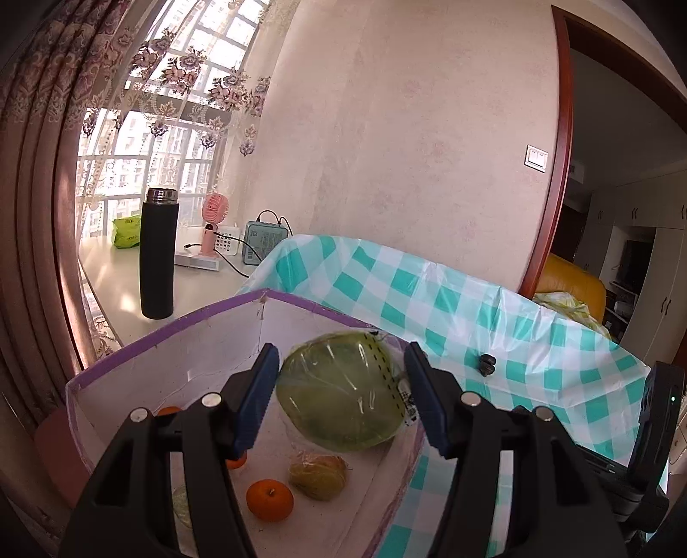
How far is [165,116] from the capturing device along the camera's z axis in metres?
0.621

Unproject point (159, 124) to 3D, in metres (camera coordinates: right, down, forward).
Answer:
(-0.622, -0.539, 0.620)

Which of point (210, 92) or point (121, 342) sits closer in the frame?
point (121, 342)

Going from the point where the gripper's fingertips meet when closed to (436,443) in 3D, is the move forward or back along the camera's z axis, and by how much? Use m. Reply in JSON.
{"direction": "back", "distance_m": 0.065}

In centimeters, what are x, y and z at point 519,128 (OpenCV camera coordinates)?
(67.6, -58.5, 71.4)

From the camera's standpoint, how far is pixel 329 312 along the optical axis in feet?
1.178

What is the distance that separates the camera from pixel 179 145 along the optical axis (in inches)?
35.95

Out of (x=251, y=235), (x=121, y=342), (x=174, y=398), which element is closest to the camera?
(x=174, y=398)

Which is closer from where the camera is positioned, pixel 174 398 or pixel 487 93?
pixel 174 398

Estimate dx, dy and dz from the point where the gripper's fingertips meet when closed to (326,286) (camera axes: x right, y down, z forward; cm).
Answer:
(-2.9, -2.7, 37.8)

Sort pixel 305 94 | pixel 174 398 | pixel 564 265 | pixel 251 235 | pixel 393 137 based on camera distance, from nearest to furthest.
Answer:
pixel 174 398 → pixel 251 235 → pixel 305 94 → pixel 393 137 → pixel 564 265

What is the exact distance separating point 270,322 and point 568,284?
1673 mm

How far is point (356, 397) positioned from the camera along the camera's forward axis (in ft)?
0.285

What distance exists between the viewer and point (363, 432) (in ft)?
0.287

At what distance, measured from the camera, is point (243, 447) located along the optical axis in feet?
0.206

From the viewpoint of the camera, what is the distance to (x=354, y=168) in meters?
1.042

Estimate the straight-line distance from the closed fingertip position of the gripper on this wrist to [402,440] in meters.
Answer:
0.177

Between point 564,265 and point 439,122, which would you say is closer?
point 439,122

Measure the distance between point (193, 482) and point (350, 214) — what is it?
3.666 ft

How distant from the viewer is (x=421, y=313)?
23.39 inches

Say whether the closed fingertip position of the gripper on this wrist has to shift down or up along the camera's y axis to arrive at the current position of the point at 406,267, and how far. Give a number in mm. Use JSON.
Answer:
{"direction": "up", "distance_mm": 72}

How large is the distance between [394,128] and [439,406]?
3.637 feet

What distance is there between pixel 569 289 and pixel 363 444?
1.735m

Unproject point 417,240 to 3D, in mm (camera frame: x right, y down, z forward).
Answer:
(296, -165, 1000)

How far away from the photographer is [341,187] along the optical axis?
1.012 meters

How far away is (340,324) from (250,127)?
94.1cm

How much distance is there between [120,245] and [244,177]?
1.945ft
